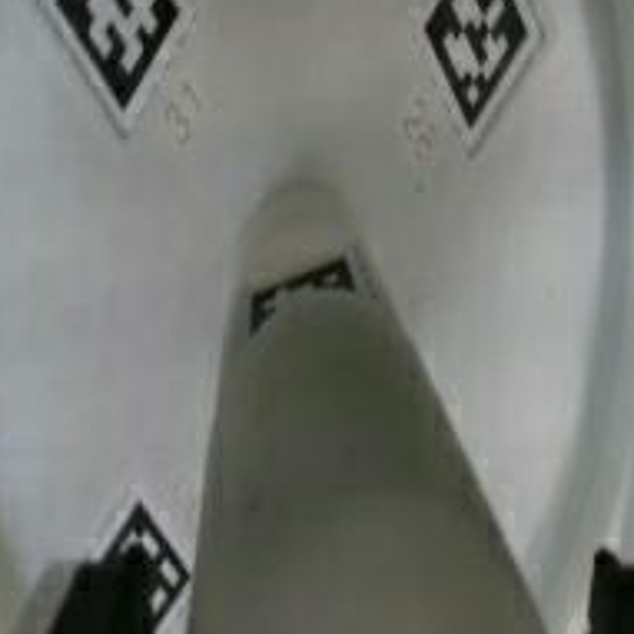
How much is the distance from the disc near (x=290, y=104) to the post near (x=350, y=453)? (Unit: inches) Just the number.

3.5

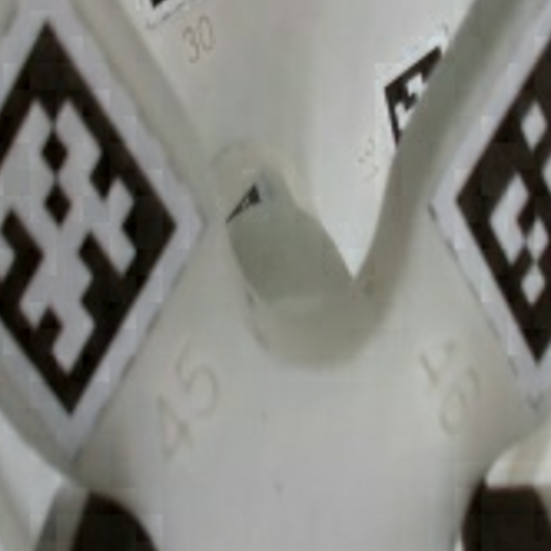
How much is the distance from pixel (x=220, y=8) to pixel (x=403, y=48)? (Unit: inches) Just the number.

2.5

